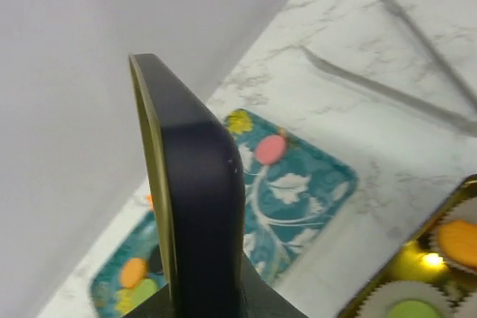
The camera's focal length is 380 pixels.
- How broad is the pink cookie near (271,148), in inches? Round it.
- Around 2 inches across.
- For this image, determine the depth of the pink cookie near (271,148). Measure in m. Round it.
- It's 0.50 metres away.
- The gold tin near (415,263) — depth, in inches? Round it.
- It's roughly 12 inches from the lens.
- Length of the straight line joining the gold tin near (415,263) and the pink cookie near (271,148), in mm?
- Around 252 millimetres.
